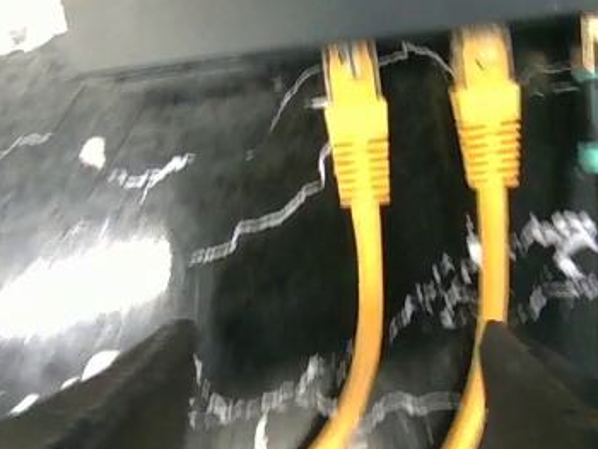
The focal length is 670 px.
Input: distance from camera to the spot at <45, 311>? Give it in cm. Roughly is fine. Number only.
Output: 17
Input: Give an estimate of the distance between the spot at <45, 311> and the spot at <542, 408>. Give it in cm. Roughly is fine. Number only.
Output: 12
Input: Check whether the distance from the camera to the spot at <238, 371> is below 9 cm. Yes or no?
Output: No.
